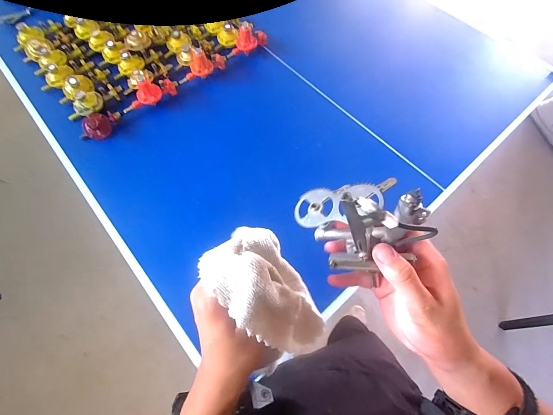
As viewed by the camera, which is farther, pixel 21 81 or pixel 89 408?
pixel 89 408

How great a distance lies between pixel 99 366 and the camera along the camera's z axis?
131.3 centimetres

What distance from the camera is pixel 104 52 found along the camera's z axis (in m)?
0.900

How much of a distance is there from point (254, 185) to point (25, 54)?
88.6 centimetres

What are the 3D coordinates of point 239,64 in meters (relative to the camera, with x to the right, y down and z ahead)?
(-0.127, -0.500, 0.947)

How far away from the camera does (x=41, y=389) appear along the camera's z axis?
4.165ft

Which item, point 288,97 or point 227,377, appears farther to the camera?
point 288,97

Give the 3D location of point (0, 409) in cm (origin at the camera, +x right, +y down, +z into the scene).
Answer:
(-122.6, 89.9, 120.7)

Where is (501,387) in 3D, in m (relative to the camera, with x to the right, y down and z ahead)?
(0.196, 0.157, 0.237)

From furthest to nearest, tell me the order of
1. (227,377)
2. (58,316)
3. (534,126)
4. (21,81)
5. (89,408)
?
(534,126), (58,316), (89,408), (21,81), (227,377)

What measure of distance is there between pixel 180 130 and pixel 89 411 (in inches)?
52.63

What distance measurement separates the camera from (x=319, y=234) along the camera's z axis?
0.279m

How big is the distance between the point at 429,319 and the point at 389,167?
2.341 ft

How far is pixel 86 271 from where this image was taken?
1.462 meters

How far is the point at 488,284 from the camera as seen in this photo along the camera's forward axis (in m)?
1.405

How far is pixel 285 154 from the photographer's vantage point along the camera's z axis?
3.438 feet

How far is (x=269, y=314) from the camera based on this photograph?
9.51 inches

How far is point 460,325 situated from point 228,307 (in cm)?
19.4

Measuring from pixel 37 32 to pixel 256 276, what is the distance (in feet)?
4.059

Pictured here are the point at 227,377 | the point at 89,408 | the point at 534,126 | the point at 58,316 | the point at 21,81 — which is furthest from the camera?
the point at 534,126

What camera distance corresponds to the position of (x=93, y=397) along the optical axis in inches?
49.38

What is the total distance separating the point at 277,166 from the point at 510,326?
4.373 ft
